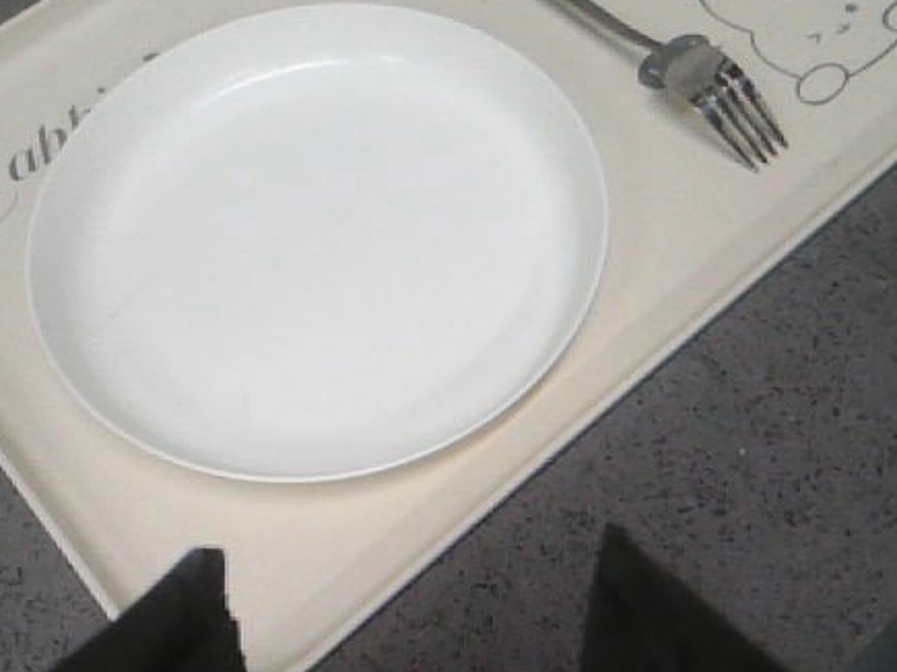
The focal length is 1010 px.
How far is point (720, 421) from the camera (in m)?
0.30
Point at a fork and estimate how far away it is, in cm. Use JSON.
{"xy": [689, 69], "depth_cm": 34.6}
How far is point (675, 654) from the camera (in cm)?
9.3
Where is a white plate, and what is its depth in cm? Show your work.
Pixel: (318, 244)
Endpoints: (29, 242), (605, 242)
Size in pixels = 605 - 29 = 576 px
True size ≈ 18.4 cm
Distance = focal length × true size / size in pixels = 1010 × 18.4 / 576 = 32.3 cm
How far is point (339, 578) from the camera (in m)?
0.29
